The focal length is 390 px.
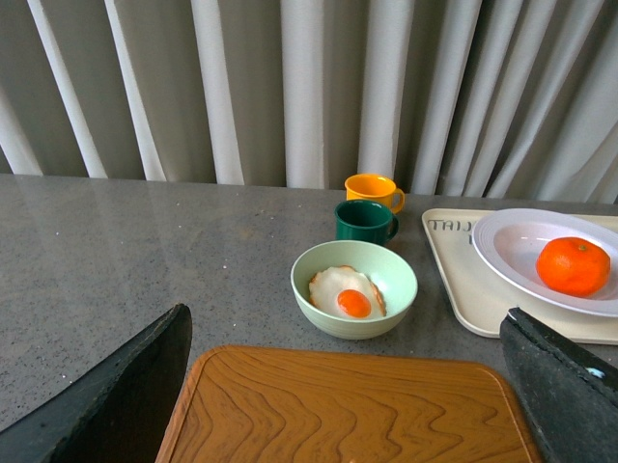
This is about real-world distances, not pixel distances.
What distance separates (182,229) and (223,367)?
0.287 metres

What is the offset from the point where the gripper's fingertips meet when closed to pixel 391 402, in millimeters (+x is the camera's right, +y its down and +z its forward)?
(62, 120, 225)

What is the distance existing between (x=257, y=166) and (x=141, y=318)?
1.218 ft

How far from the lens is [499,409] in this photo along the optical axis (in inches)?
12.69

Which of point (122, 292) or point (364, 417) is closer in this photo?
point (364, 417)

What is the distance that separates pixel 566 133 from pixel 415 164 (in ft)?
0.786

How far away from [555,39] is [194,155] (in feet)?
1.979

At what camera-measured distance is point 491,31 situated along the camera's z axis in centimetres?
52.5

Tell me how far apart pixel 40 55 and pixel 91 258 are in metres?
0.380

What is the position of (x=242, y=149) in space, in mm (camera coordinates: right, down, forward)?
(-113, -150, 663)

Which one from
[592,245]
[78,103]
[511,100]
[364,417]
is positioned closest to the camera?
[364,417]

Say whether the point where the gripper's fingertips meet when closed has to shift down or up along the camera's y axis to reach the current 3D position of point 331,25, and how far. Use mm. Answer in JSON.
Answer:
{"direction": "up", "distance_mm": 321}

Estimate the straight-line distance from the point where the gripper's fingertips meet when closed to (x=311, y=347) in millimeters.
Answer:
302

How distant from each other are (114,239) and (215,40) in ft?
1.060

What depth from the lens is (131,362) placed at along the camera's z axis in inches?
2.92

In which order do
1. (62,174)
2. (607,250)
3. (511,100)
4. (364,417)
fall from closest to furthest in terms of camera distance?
1. (364,417)
2. (607,250)
3. (511,100)
4. (62,174)

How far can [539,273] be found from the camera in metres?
0.471

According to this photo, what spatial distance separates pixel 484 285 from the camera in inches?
18.81

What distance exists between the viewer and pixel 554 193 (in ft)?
2.209

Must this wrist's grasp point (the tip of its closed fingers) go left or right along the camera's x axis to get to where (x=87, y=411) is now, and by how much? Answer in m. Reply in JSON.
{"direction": "left", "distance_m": 0.045}

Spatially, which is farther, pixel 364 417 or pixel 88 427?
pixel 364 417

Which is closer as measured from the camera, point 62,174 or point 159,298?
point 159,298

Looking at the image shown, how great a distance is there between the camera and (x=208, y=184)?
0.708 metres

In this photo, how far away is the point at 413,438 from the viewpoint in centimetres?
30.1

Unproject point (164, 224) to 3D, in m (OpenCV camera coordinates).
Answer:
(-0.221, -0.020, 0.592)

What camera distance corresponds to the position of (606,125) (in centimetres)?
57.7

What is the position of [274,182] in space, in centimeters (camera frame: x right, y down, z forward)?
(-6.5, -10.3, 73.6)
